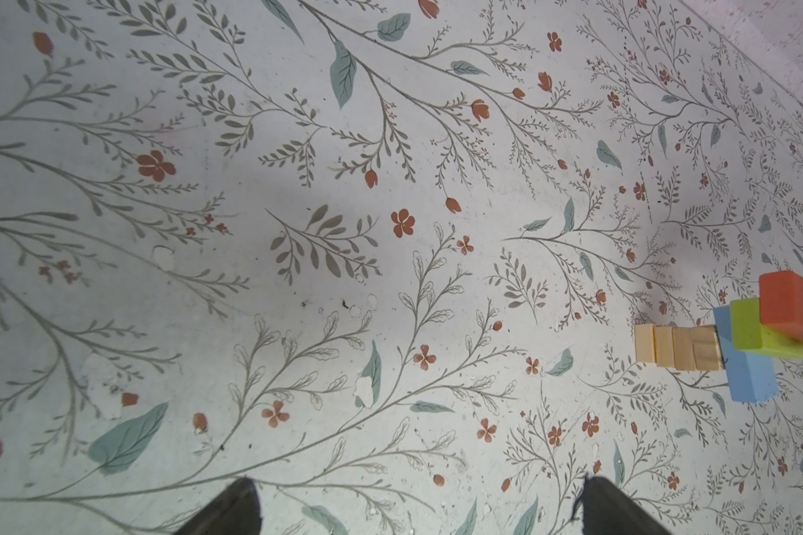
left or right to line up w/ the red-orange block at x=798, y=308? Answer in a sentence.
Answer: The lateral correction needed for the red-orange block at x=798, y=308 is to the right.
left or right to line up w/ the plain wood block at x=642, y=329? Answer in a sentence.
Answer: To line up with the plain wood block at x=642, y=329, the gripper must shift right.
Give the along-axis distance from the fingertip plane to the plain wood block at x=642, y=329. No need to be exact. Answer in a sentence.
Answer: Along the tool axis, the plain wood block at x=642, y=329 sits beyond the tool tip by 7 inches.
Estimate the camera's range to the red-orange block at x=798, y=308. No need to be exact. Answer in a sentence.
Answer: From the viewpoint of this photo, the red-orange block at x=798, y=308 is 8 inches away.
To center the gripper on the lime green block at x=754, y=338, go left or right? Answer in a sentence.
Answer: Measured against the claw, the lime green block at x=754, y=338 lies right.
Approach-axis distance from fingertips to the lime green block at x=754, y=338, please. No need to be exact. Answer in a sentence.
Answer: To be level with the lime green block at x=754, y=338, the gripper must still advance 4 inches.
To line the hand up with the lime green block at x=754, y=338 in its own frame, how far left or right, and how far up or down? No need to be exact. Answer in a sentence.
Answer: In gripper coordinates, pointing the fingers straight at the lime green block at x=754, y=338 calls for a shift of 8 inches to the right and 1 inch down.
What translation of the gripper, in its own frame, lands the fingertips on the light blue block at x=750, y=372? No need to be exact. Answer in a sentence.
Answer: The hand-frame displacement from the fingertips to the light blue block at x=750, y=372 is 8 inches to the right, 2 inches down and 5 inches forward.
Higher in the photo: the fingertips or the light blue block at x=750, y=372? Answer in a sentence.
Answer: In the photo, the light blue block at x=750, y=372 appears higher than the fingertips.
